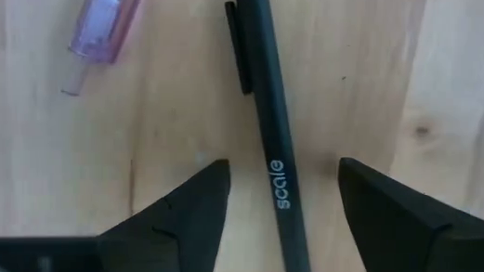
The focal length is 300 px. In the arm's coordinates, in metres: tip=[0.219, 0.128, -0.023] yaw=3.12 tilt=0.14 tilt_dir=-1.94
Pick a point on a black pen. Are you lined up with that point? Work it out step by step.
Black pen: pixel (271, 116)
Going straight down, the gripper lands at: (290, 176)
Error right in the picture: about -0.008 m
Error up in the picture: about 0.024 m
Picture right, in the arm's axes = (cos(yaw), sin(yaw)) = (cos(3.12), sin(3.12)) = (-1.000, 0.022)
Picture up, in the arm's axes = (-sin(yaw), cos(yaw)) = (-0.022, -1.000)
Move = error right * picture right + error up * picture up = -0.008 * (-1.000, 0.022) + 0.024 * (-0.022, -1.000) = (0.007, -0.024) m
New position = tip + move = (0.219, 0.128) + (0.007, -0.024) = (0.226, 0.104) m
Length of the move = sqrt(0.007^2 + (-0.024)^2) = 0.025 m
Lined up (within 0.02 m)? 0.025 >= 0.02, so no
